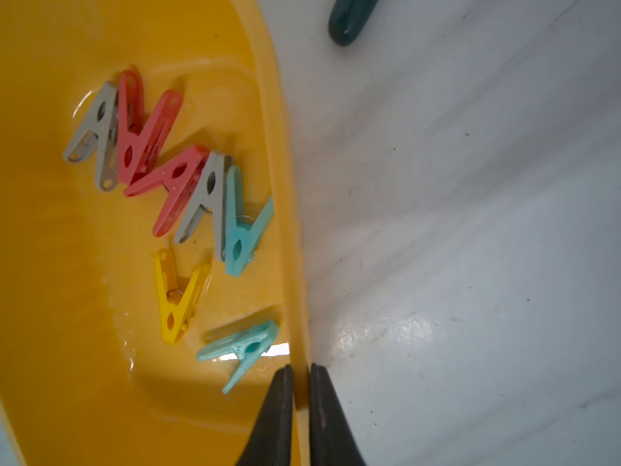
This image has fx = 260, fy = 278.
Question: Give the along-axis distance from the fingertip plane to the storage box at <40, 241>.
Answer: 7.3 cm ahead.

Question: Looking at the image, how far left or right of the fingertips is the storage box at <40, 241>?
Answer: 15.7 cm to the left to line up with the storage box at <40, 241>.

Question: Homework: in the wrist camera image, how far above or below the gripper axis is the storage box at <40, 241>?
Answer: You need 1.4 cm up.

